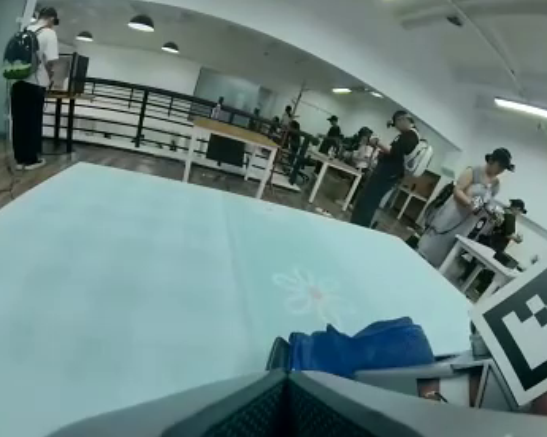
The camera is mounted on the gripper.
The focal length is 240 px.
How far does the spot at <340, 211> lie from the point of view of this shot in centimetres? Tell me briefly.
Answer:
Around 391 cm.
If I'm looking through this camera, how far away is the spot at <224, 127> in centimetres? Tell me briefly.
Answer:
It's 275 cm away.
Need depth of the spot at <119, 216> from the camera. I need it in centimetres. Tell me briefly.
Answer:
Somewhere near 40 cm.
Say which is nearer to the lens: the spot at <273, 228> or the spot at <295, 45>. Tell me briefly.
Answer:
The spot at <273, 228> is closer to the camera.
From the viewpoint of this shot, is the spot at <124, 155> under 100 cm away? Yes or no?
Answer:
no
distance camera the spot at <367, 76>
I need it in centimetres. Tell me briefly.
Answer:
Its depth is about 345 cm.
